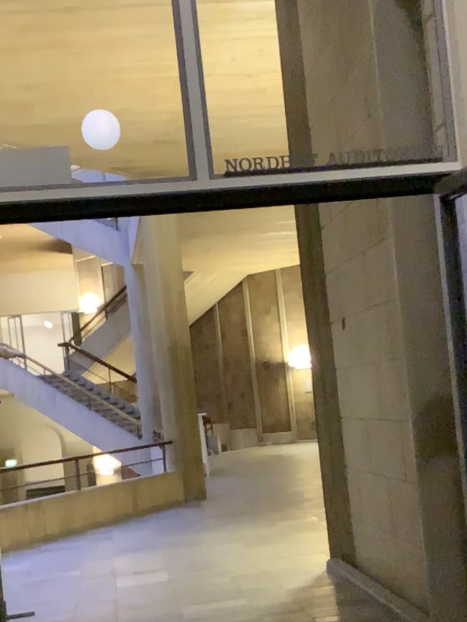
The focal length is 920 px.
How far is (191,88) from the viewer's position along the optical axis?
3.12 meters

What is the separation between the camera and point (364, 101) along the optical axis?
14.6 ft

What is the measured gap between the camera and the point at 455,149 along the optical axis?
10.5ft

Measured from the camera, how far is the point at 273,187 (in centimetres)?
312

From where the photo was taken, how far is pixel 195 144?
3.10 meters

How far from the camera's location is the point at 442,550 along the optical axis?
13.0 feet

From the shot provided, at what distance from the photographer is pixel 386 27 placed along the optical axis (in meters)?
4.27
